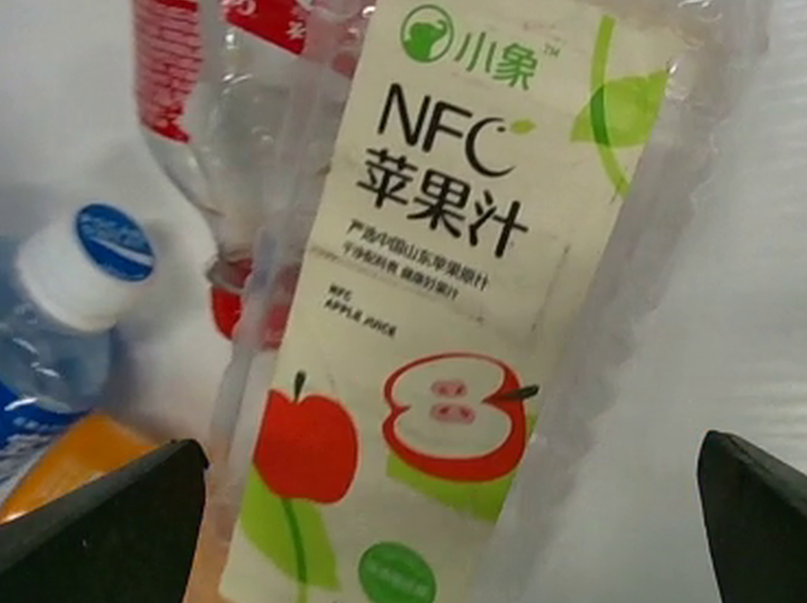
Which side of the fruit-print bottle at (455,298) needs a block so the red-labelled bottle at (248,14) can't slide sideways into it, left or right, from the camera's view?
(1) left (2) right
(1) left
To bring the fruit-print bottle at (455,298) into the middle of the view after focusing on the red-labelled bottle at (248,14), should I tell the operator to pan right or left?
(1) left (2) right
(2) right
